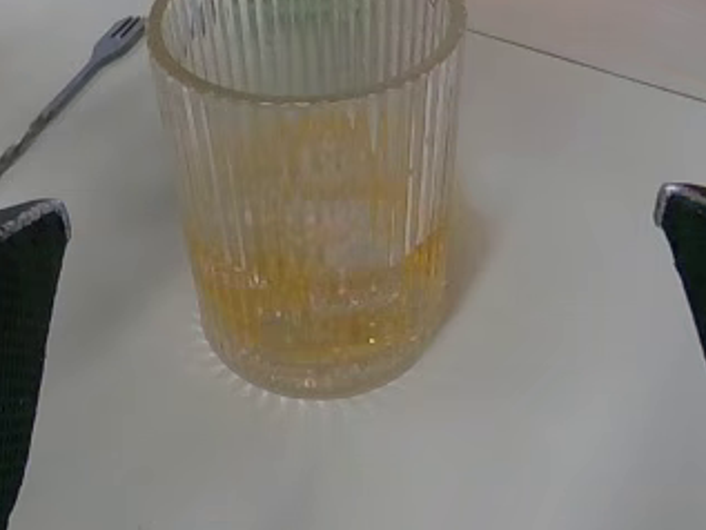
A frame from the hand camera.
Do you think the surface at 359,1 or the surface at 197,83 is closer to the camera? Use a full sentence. Comparing how far the surface at 359,1 and the surface at 197,83 are from the camera, the nearer is the surface at 197,83.
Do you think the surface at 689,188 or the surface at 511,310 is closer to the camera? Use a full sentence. Comparing how far the surface at 689,188 and the surface at 511,310 are from the camera, the nearer is the surface at 689,188.
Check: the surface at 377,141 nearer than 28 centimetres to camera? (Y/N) Y
